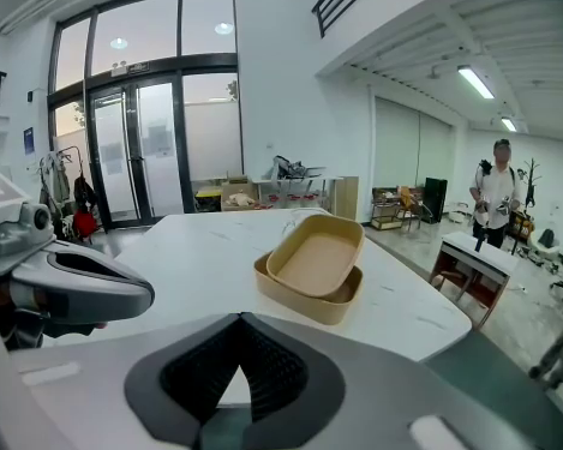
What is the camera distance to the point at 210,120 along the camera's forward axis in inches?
98.75

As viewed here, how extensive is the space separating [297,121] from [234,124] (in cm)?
99.8

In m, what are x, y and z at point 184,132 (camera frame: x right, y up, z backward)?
(-1.470, 1.485, -2.404)

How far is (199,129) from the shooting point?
2.495 meters

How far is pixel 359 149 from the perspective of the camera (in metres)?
3.197

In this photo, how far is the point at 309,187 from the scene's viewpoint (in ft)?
8.654

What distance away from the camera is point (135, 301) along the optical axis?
100 mm

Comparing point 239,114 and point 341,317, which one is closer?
point 341,317

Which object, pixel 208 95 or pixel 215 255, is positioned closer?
pixel 215 255

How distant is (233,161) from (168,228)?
253.2cm

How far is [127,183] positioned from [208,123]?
1.688 metres

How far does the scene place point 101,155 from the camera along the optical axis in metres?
1.996

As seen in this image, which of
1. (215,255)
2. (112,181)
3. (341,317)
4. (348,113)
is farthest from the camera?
(348,113)

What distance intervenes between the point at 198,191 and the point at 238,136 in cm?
112.6

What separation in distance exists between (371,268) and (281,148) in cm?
275.5

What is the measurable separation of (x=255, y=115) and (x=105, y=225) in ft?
10.474

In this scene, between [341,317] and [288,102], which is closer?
[341,317]

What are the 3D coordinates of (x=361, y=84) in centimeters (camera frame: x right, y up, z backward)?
(157.5, 252.9, -282.8)

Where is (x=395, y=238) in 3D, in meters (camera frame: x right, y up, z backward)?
(2.052, -0.225, -3.112)

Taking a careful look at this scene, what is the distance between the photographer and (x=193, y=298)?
0.264m

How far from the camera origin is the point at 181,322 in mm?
214

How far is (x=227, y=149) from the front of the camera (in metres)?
2.733

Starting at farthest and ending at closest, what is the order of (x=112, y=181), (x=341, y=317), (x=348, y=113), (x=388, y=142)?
(x=388, y=142), (x=348, y=113), (x=112, y=181), (x=341, y=317)
